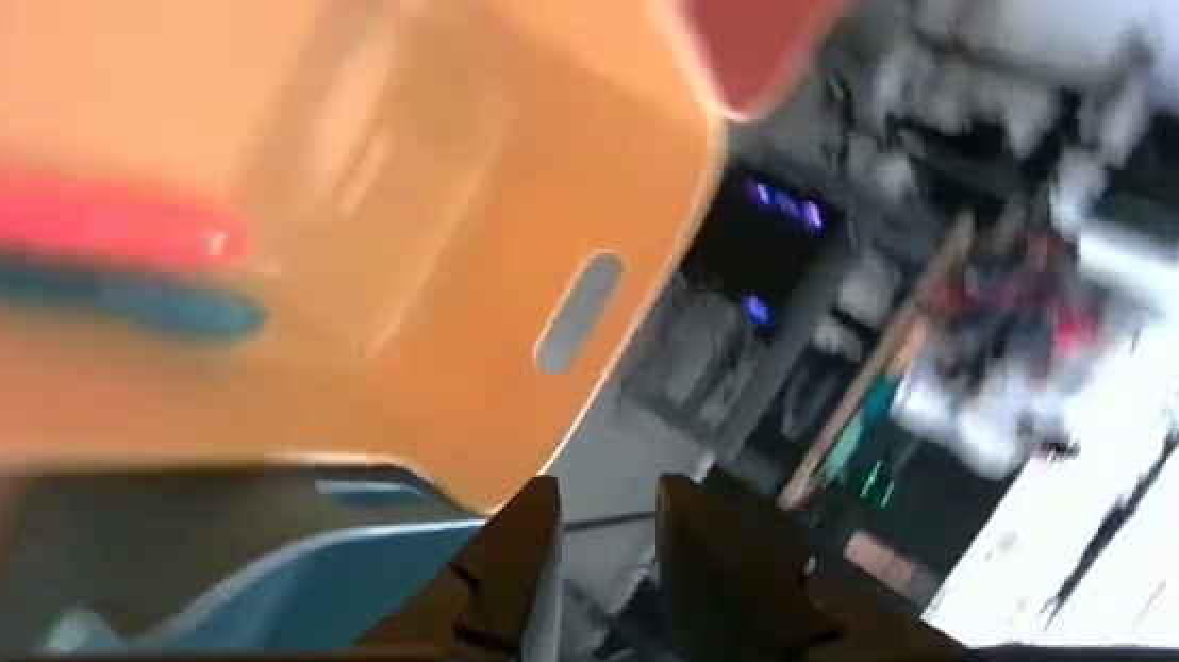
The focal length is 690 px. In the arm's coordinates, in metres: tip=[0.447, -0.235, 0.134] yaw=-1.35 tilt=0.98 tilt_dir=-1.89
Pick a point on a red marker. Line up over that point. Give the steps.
Red marker: pixel (47, 213)
Where the gripper would land: (165, 222)
Gap right in the picture ≈ -0.021 m
Gap up in the picture ≈ 0.012 m
Picture right, in the arm's axes = (cos(yaw), sin(yaw)) = (cos(-1.35), sin(-1.35)) = (0.219, -0.976)
Picture up, in the arm's axes = (-sin(yaw), cos(yaw)) = (0.976, 0.219)
Move = gap right × picture right + gap up × picture up = -0.021 × (0.219, -0.976) + 0.012 × (0.976, 0.219) = (0.007, 0.023) m
Target = tip + move = (0.447, -0.235) + (0.007, 0.023) = (0.454, -0.212) m
Distance to move = √(0.007² + 0.023²) = 0.024 m
Lined up before moving (within 0.02 m)? 0.024 ≥ 0.02, so no
